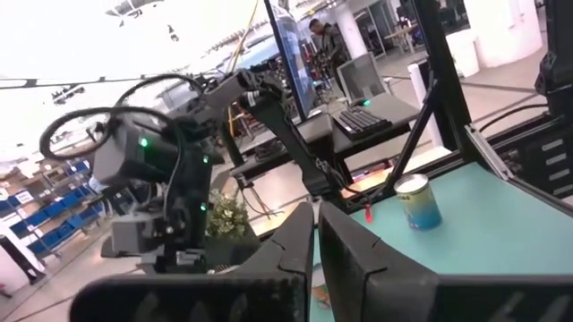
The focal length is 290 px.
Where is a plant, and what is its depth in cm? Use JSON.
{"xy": [227, 219], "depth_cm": 65.8}
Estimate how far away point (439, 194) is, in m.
0.68
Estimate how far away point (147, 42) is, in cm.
443.3
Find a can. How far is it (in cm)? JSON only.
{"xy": [413, 188], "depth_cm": 57.9}
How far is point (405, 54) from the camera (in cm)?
476.8
